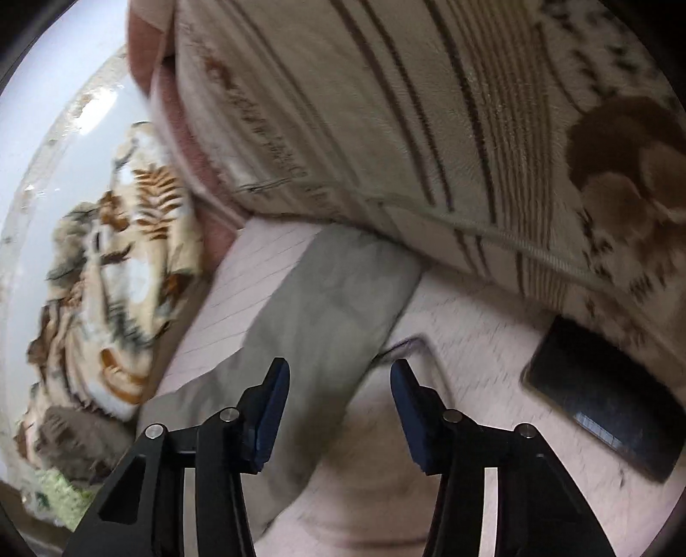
**Question:** hey which is further back, point (398, 150) or point (203, 179)
**Answer:** Point (203, 179).

**Question:** I'd like to know the distance between point (153, 278) and point (277, 504). Measure in centimeters.
**Answer:** 36.6 centimetres.

**Question:** How far is point (243, 99) from me, looking through this camera in centimeters?
**Answer:** 16.7 centimetres.

**Question:** Point (277, 504) vs point (226, 426), which is nearer the lens?
**Answer:** Point (226, 426).

**Question:** quick check: point (227, 209) or point (153, 278) closer to cam?
**Answer:** Point (153, 278).

**Question:** I need the actual distance from point (227, 209) to point (203, 179), not the on-screen one. Measure in centimeters.
**Answer:** 7.6 centimetres.

**Question:** Estimate the distance that separates point (226, 426) and point (243, 99). Measure in centimeters.
**Answer:** 23.4 centimetres.

